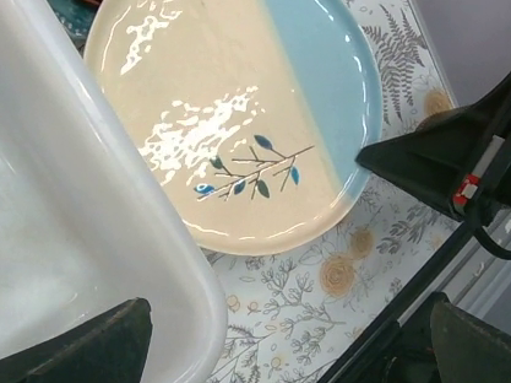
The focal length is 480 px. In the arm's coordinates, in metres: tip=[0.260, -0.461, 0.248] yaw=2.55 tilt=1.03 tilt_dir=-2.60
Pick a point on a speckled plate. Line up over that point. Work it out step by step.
Speckled plate: pixel (234, 69)
Going straight down, the gripper lands at: (162, 291)
Offset right in the image ≈ 0.068 m
Offset up in the image ≈ 0.146 m
Image right, in the arm's axes = (cos(yaw), sin(yaw)) = (cos(2.55), sin(2.55)) = (-0.830, 0.558)
Image up, in the arm's axes = (-sin(yaw), cos(yaw)) = (-0.558, -0.830)
Move = offset right · image right + offset up · image up = 0.068 · (-0.830, 0.558) + 0.146 · (-0.558, -0.830) = (-0.138, -0.083) m
New position = tip + move = (0.260, -0.461) + (-0.138, -0.083) = (0.122, -0.544) m
Length of the move = √((-0.138)² + (-0.083)²) = 0.161 m
Lined up before moving (within 0.02 m)? 0.161 ≥ 0.02, so no
